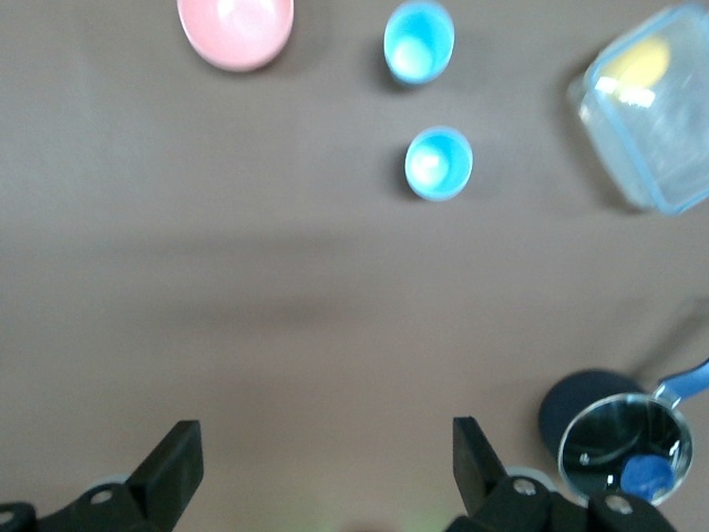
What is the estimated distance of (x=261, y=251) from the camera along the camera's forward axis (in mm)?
605

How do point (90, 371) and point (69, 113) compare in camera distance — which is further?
point (90, 371)

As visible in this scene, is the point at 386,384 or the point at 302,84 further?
the point at 386,384

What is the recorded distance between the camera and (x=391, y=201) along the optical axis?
0.585 metres

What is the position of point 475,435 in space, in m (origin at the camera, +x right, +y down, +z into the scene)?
(0.037, 0.052, 0.133)

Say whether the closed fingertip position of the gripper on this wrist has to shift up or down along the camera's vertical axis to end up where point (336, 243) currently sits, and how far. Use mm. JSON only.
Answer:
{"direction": "up", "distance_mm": 94}

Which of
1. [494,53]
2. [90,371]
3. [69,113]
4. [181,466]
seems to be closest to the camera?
[181,466]

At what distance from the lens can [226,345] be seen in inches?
25.06

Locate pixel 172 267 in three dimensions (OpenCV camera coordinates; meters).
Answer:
(-0.266, 0.000, 0.615)

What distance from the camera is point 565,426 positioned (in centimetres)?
56.4

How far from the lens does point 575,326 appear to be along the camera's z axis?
0.609 m

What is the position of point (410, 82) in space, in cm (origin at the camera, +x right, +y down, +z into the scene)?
(6.7, -23.2, 53.6)

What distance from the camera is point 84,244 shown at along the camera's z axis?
2.013 feet

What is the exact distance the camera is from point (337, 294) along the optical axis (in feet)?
2.014

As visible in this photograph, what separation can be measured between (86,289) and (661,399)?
808 mm

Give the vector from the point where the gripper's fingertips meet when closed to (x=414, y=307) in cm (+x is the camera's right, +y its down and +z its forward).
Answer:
(9.3, -0.3, 44.9)

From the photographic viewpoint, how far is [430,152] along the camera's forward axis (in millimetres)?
558

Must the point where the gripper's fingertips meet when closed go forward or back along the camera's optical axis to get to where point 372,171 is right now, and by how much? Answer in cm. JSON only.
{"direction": "forward", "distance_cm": 41.4}

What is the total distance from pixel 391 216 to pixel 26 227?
1.723 ft

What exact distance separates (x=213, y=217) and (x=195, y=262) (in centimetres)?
7.0

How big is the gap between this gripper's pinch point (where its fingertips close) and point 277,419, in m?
0.536

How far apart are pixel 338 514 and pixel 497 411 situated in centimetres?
30.7

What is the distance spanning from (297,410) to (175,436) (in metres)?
0.546

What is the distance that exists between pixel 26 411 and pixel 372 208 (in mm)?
634

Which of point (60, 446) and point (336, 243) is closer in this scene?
point (336, 243)

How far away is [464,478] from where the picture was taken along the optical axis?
0.132 meters

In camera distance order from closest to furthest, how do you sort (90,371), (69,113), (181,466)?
1. (181,466)
2. (69,113)
3. (90,371)
